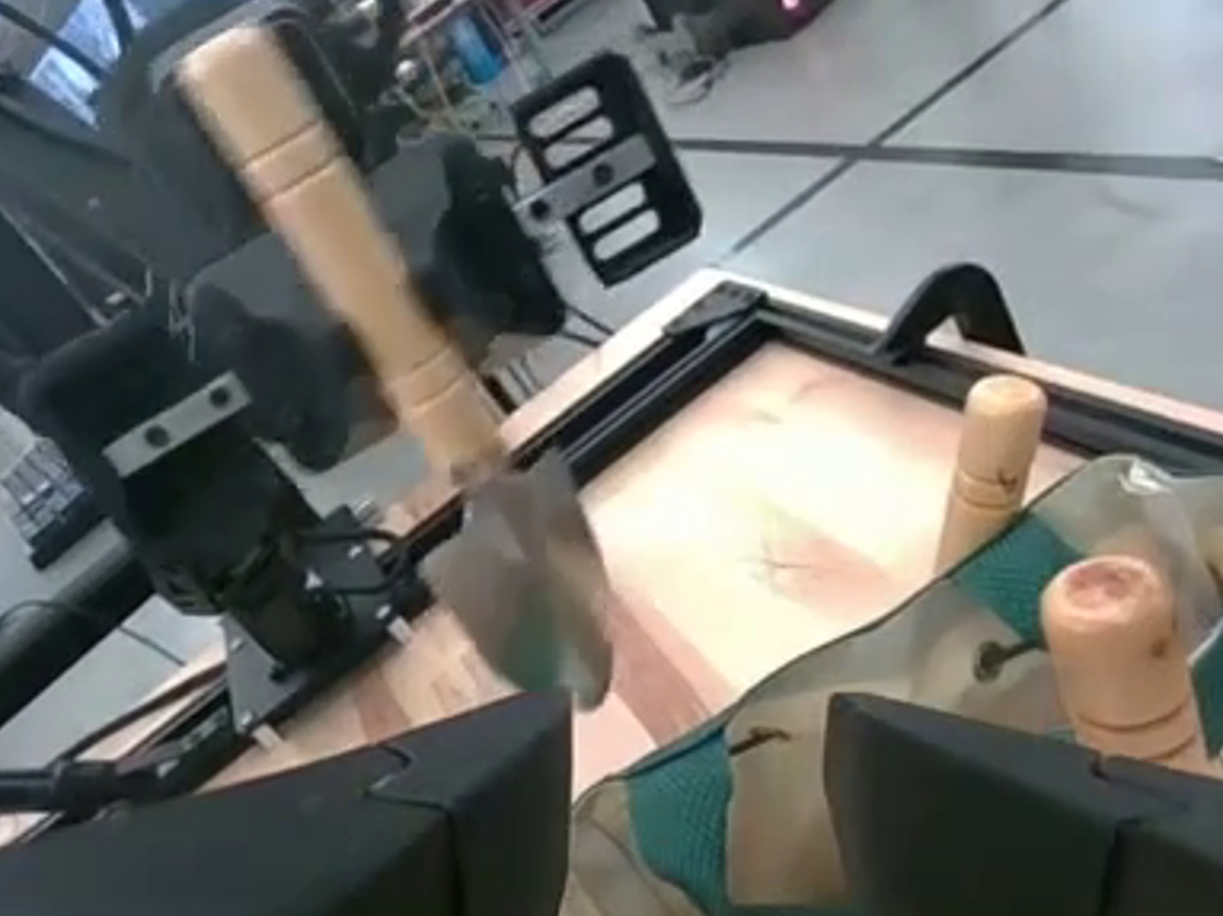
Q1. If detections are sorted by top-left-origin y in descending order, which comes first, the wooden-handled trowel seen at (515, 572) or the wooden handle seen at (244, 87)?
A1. the wooden-handled trowel

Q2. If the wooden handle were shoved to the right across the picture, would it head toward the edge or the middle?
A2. the middle

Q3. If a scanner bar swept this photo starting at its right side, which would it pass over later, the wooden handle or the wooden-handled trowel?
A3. the wooden handle

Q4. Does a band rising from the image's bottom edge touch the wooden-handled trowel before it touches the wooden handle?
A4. yes

